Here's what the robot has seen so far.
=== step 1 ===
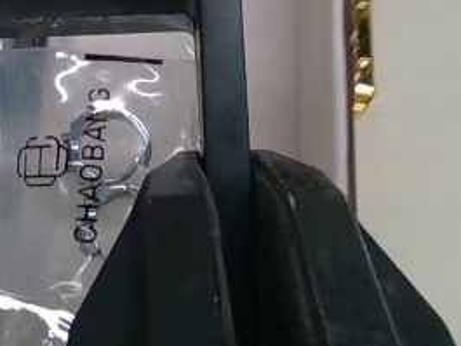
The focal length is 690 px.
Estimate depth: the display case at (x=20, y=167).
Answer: 10.3 centimeters
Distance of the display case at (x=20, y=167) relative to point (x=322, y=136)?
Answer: 9.8 centimeters
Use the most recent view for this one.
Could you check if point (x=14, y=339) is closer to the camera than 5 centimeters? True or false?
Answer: false
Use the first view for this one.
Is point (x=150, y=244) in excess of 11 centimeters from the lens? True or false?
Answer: false
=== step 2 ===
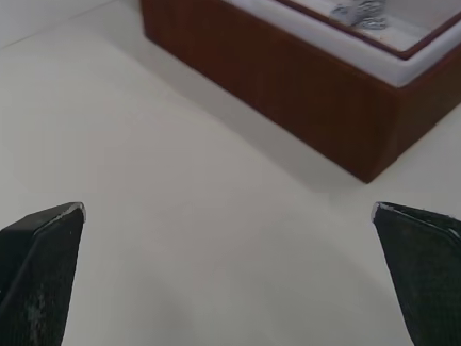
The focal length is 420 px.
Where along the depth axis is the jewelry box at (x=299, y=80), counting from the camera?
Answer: 18.0 centimeters
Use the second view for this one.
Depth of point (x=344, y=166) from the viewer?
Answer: 18.8 centimeters
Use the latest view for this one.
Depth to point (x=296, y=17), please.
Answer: 16.9 centimeters
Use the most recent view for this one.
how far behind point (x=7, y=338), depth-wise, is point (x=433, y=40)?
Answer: 9.7 centimeters
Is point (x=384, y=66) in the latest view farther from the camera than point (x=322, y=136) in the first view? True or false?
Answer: false
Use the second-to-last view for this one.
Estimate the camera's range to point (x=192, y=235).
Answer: 7.3 centimeters
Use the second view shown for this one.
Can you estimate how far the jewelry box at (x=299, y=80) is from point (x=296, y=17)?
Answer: 2.5 centimeters
